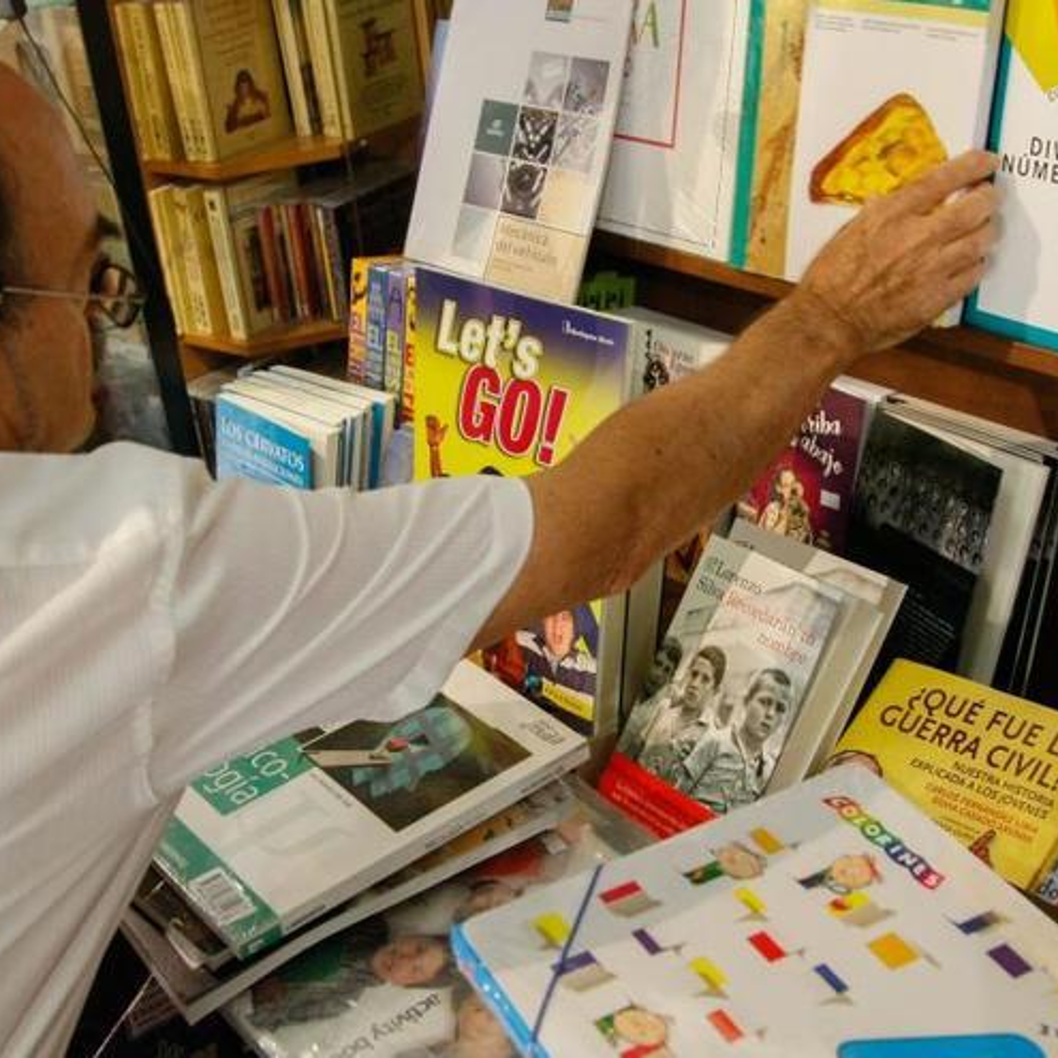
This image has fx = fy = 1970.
Input: Can you tell me whether the eyeglasses or the illustrated children's book at pixel [518, 430] is closer to the camera? Tell me briefly.
Output: The eyeglasses is closer.
Input: Give an estimate of the distance between the yellow book at pixel [982, 764] and the eyeglasses at pixel [97, 298]. I need it in centimetres. Tell me briefly.
Output: Just about 55.4 centimeters.
Input: Can you tell how far the yellow book at pixel [982, 764] is from the camera in centimetres? Tell me briefly.
Output: 111.9 centimeters.
